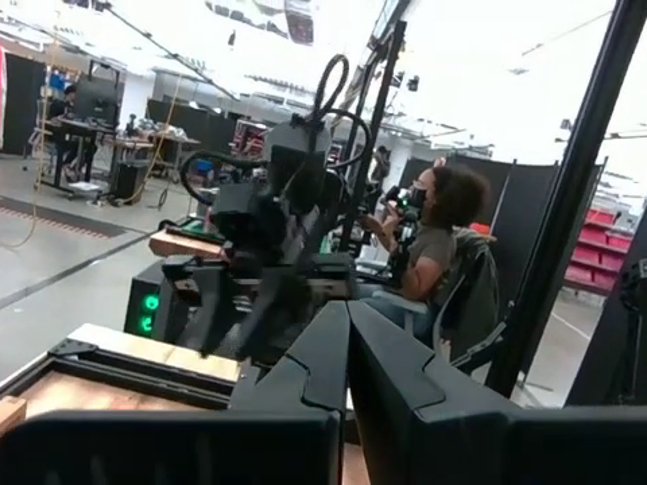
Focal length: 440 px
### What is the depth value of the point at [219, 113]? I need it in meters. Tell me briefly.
Roughly 5.28 m.

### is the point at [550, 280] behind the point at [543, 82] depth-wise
no

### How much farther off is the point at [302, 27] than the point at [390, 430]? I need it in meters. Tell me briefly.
About 4.83 m further away.

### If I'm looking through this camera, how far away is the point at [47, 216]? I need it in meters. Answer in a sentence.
The camera is 4.39 m from the point at [47, 216].

